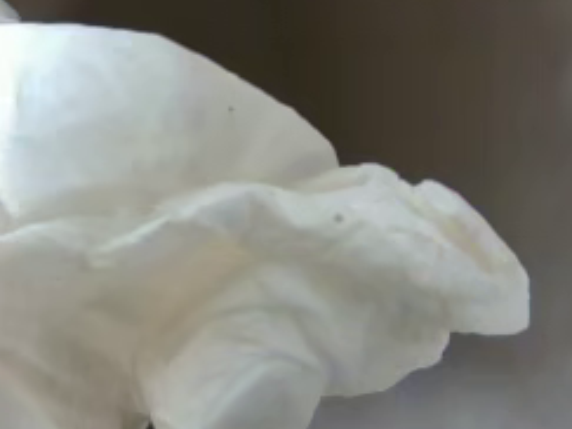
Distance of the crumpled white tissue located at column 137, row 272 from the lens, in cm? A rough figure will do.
About 9 centimetres
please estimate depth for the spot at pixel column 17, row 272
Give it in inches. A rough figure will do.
About 4 inches
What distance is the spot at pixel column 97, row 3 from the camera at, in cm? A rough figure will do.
About 16 centimetres
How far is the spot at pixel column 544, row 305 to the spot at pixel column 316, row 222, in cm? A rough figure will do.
About 8 centimetres
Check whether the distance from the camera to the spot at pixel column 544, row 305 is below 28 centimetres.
Yes
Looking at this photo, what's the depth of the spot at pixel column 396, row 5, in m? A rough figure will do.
About 0.16 metres
